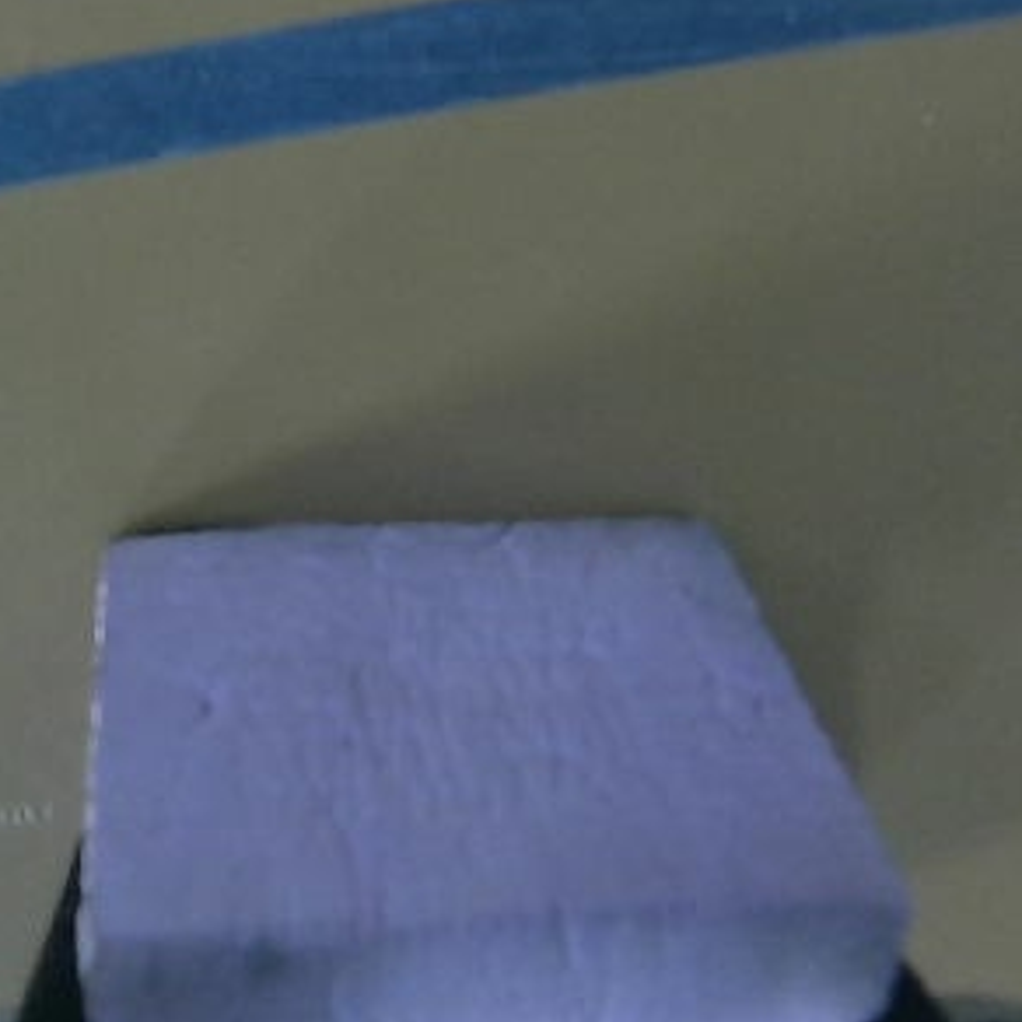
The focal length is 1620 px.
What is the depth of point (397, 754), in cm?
12.5
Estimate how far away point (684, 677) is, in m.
0.14
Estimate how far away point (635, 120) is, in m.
0.15
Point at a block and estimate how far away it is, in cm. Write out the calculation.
Location: (488, 866)
Edges: (85, 843), (880, 843)
Span in pixels = 880 - 85 = 795 px
Real span ≈ 5.8 cm
Distance from the camera = focal length * real span / span in pixels = 1620 * 5.8 / 795 = 11.8 cm
